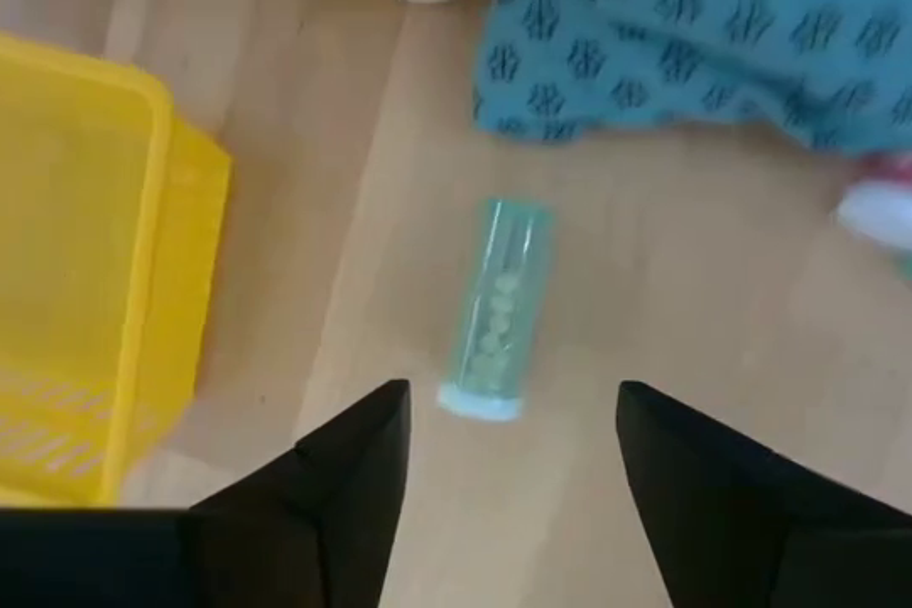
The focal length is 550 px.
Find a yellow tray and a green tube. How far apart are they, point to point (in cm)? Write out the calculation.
Yellow tray: pixel (32, 269), depth ≈ 18.3 cm
Green tube: pixel (495, 304), depth ≈ 16.8 cm
Gap across the image ≈ 15.6 cm
Depth gap = 18.3 - 16.8 = 1.5 cm
Distance = √(gap across the image² + depth gap²) = √(15.6² + 1.5²) = 15.7 cm
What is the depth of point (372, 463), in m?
0.075
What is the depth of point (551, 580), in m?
0.181
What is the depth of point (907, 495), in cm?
17.1
